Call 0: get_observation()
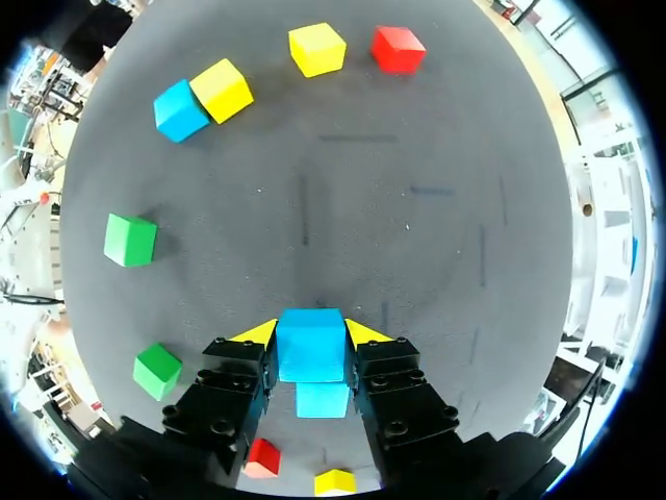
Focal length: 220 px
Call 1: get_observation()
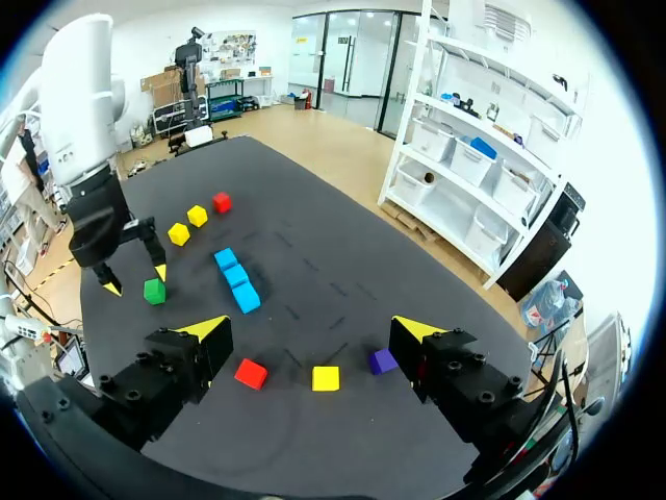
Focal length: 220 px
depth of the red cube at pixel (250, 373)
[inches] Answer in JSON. {"result_in": 8.8}
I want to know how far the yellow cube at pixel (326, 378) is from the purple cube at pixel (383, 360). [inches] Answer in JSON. {"result_in": 3.1}
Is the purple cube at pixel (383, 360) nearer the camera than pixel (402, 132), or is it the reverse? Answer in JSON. {"result": "purple cube at pixel (383, 360)"}
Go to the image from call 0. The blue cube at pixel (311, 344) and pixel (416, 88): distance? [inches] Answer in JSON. {"result_in": 7.3}
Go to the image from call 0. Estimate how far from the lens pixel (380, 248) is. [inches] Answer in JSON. {"result_in": 5.1}
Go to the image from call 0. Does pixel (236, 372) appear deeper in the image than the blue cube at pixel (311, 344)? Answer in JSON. {"result": false}
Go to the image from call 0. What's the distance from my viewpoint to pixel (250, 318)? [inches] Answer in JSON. {"result_in": 5.1}
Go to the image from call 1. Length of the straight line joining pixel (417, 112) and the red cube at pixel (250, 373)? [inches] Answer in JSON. {"result_in": 76.7}
